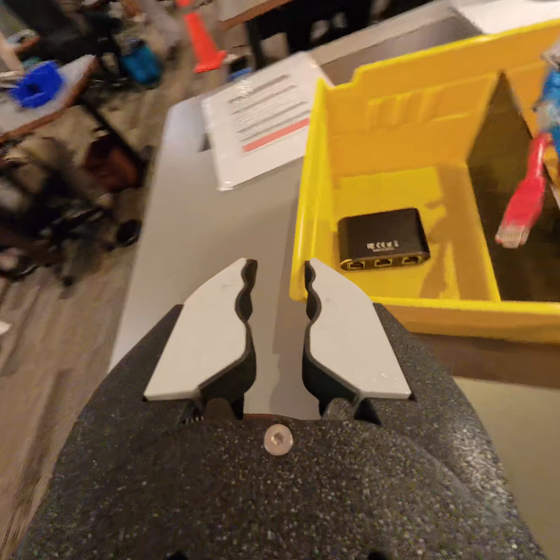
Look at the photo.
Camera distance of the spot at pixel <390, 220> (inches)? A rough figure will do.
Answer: 9in, roughly.
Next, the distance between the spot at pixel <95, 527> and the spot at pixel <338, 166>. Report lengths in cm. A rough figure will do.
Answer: Roughly 31cm.
